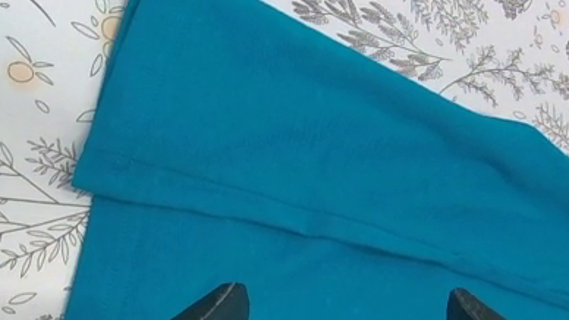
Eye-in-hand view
(1) What side-to-side motion aligns the claw with the teal cloth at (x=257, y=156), in inches?
Solution: 1.6 inches left
(2) Let me know the depth of the teal cloth. Report lengths in inches.
Solution: 10.5 inches
